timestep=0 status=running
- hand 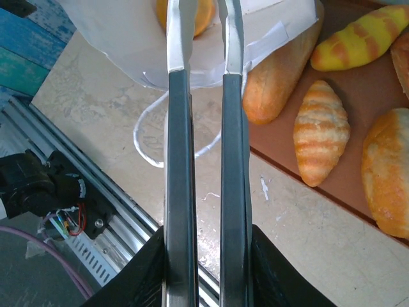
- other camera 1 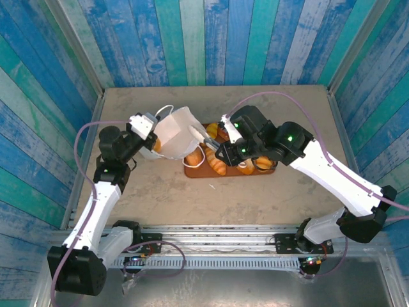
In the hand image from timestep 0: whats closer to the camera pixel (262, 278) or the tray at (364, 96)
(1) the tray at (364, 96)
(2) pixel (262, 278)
2
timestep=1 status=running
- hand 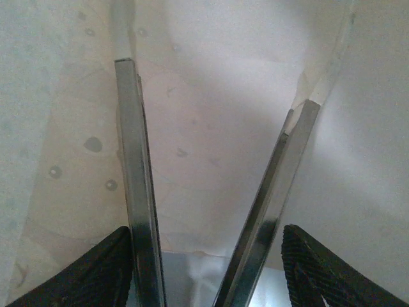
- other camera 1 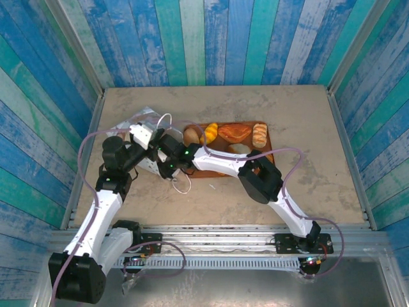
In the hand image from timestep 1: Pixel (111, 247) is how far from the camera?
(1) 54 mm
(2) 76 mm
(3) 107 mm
2
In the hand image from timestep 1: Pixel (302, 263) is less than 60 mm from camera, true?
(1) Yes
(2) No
2
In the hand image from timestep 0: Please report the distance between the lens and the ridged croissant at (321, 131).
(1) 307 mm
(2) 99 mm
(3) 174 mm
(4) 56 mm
1
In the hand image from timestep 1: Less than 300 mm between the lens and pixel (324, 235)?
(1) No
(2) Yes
2
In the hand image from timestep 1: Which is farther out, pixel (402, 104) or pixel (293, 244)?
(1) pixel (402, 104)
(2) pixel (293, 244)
1
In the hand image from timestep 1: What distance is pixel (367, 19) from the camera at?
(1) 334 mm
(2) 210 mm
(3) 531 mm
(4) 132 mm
4
